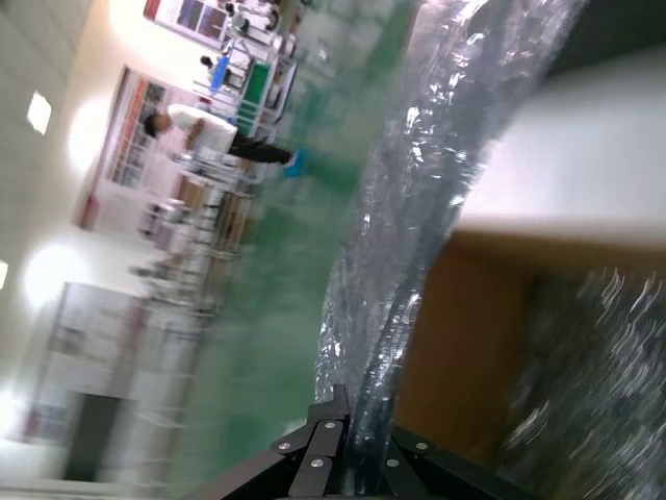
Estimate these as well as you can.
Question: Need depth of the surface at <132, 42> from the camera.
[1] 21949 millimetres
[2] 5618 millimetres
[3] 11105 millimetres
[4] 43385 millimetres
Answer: 2

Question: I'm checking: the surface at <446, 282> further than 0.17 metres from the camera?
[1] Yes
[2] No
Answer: 1

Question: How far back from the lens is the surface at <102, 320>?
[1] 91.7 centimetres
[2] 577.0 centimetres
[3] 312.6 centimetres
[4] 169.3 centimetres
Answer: 2

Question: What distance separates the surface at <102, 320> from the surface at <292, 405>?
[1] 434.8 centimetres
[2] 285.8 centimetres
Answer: 1

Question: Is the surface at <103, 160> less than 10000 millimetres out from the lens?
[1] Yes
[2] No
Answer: 1

